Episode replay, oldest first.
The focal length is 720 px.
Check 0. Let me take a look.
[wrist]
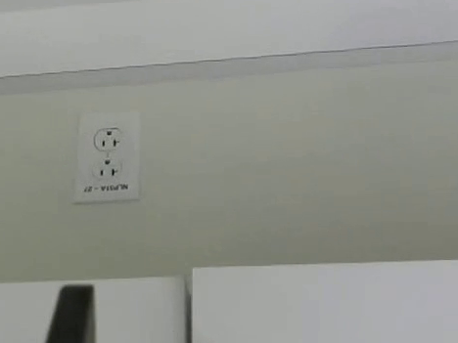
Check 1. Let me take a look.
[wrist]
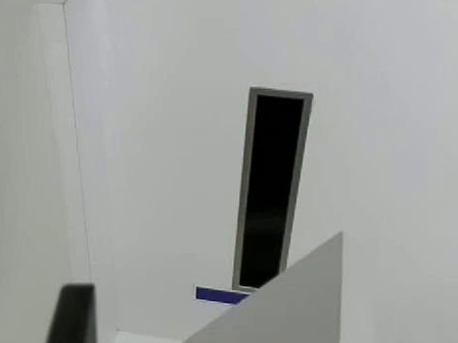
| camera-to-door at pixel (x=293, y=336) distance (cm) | 28.7 |
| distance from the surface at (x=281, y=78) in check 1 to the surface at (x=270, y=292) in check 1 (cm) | 52.9 |
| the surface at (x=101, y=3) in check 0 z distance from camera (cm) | 89.3 |
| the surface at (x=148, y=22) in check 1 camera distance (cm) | 81.2 |
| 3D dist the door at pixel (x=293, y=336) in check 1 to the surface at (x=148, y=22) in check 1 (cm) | 58.5 |
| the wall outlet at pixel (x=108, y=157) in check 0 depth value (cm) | 81.5 |
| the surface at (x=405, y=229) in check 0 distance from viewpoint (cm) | 75.7 |
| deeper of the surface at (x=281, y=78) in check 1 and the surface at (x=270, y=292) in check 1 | surface at (x=281, y=78) in check 1 |
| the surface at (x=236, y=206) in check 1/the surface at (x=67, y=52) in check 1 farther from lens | surface at (x=236, y=206) in check 1 |
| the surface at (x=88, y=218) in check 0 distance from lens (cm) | 77.8 |
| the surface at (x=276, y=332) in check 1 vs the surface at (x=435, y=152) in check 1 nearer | surface at (x=276, y=332) in check 1 |
